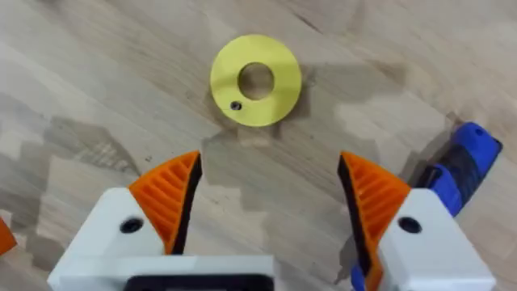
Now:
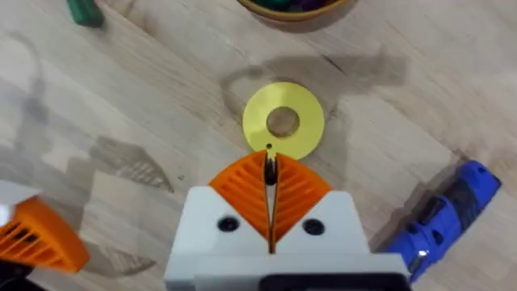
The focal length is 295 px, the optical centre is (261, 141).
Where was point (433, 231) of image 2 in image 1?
hidden
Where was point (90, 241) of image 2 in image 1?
[50, 237]
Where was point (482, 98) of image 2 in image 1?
[473, 54]
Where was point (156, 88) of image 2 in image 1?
[115, 59]
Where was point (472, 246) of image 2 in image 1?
[475, 223]
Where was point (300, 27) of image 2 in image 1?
out of view
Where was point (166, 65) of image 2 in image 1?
[124, 32]
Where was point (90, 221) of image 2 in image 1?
[48, 215]
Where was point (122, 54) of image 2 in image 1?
[75, 22]
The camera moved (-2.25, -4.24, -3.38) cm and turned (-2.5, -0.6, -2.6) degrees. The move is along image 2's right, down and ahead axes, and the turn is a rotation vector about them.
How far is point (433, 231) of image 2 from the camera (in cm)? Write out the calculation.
Same point in image 1: hidden, so can't triangulate
Depth ≈ 31.9 cm
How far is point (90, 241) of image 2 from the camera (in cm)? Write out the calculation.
Same point in image 1: (50, 237)
Lens distortion: small
Corrected for the turn = (50, 237) rotated by (2.5, 0.6, 2.6) degrees = (53, 213)
Parallax in x = 53 - 90 = -37 px
Pixels from centre = 53 - 261 = -208 px
Depth = (focal length · move right - pixels from centre · move ahead) / parallax = (295 · (-2.25) - (-208) · (-3.38)) / (-37) = (-663.75 - 703.04) / (-37) = -1366.79 / (-37) = 36.9 cm
